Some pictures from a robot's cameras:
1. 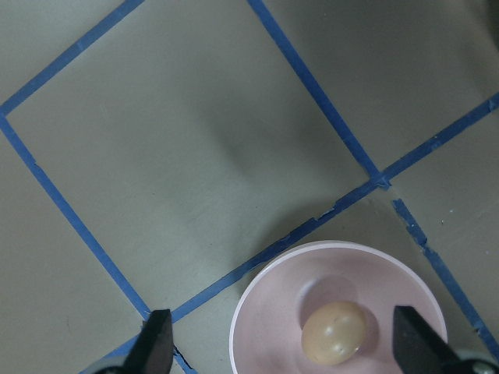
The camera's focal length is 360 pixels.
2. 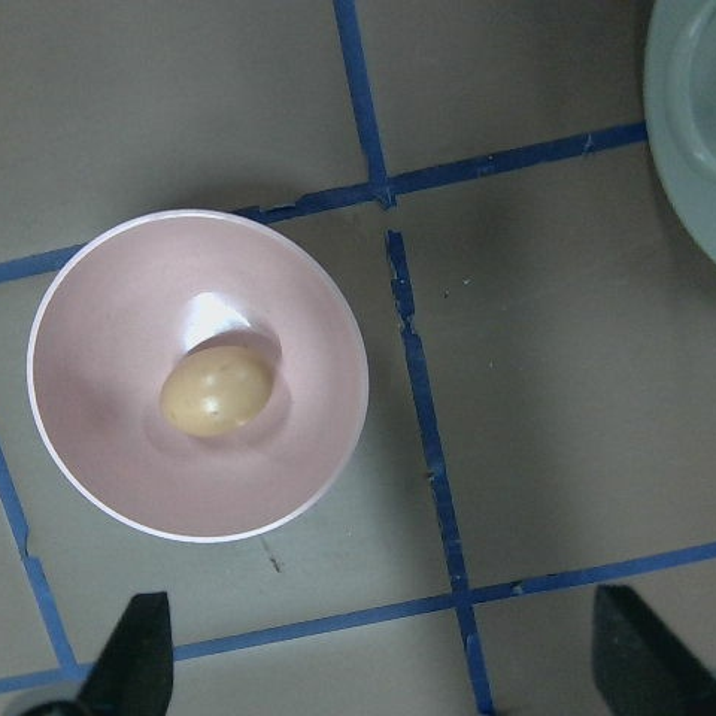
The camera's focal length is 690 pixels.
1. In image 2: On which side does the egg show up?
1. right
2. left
2
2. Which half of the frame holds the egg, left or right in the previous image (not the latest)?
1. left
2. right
2
